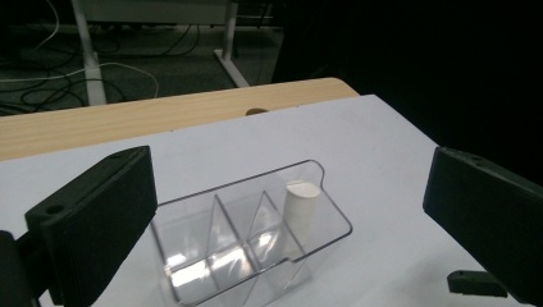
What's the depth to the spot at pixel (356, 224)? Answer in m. 0.315 m
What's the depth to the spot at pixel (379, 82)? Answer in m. 1.032 m
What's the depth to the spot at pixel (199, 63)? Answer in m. 1.717 m
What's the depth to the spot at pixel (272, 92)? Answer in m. 0.506 m
